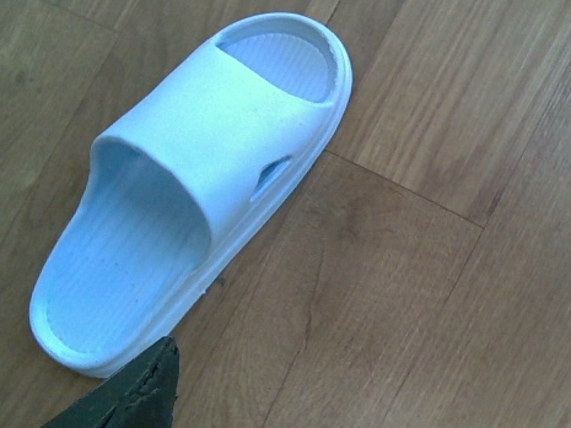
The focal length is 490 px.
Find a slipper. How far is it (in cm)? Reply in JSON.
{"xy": [192, 171], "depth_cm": 23.1}
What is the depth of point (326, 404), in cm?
26.9
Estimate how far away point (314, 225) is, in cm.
28.3
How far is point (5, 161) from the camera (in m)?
0.310
